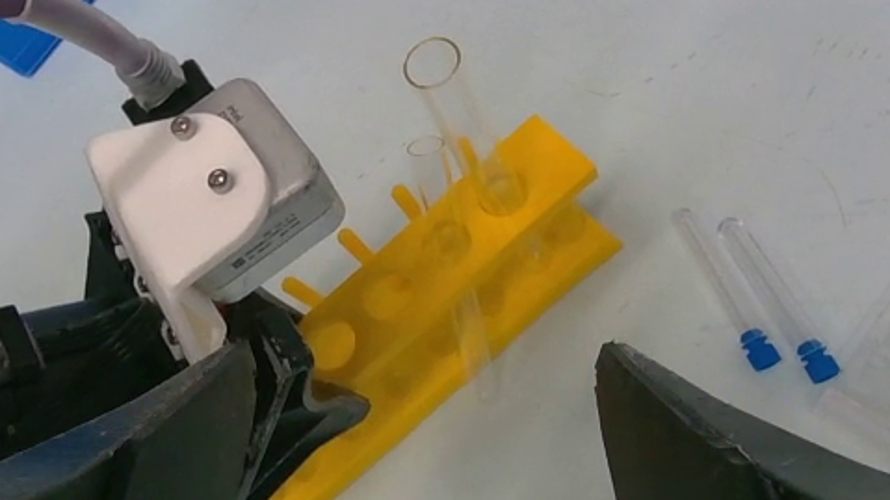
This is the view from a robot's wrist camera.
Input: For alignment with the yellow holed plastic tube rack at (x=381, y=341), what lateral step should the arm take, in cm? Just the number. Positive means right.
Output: -1.9
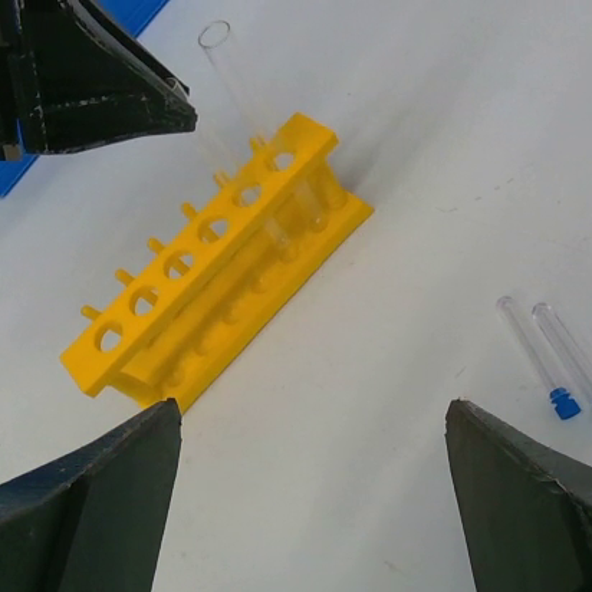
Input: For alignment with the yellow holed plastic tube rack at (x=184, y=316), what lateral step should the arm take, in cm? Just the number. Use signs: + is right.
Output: -9.3
